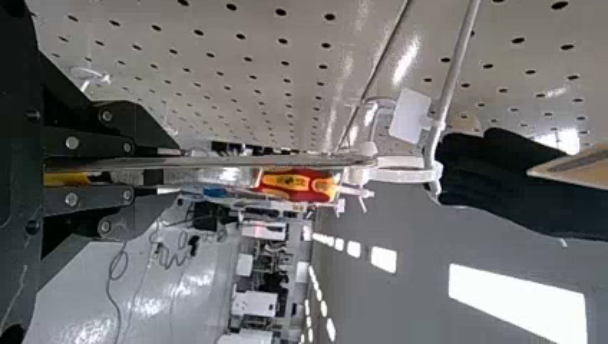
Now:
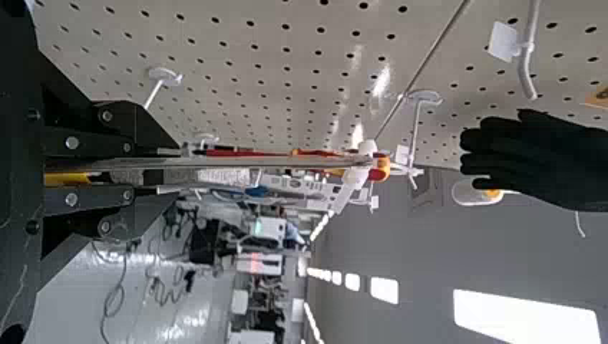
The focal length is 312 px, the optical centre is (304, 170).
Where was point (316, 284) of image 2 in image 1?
[320, 248]
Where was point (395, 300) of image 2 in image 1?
[393, 269]
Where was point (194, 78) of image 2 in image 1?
[122, 78]
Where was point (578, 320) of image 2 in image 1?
[566, 301]
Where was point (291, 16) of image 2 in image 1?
[199, 20]
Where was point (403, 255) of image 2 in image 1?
[403, 227]
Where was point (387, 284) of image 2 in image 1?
[386, 254]
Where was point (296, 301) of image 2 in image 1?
[300, 264]
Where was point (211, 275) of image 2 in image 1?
[215, 240]
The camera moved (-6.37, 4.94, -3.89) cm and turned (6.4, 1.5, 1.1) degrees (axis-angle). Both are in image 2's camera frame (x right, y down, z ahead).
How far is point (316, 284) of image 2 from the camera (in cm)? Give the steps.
In image 1: (320, 248)
Lens distortion: small
Corrected for the turn = (320, 248) rotated by (-6.4, -1.5, -1.1) degrees = (314, 286)
Parallax in x = 314 - 316 = -2 px, too small to triangulate
Estimated depth ≈ 556.7 cm
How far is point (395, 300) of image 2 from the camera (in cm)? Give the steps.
In image 1: (393, 269)
Lens distortion: small
Corrected for the turn = (393, 269) rotated by (-6.4, -1.5, -1.1) degrees = (390, 306)
Parallax in y = 306 - 300 = 6 px, too small to triangulate
Estimated depth ≈ 333.3 cm
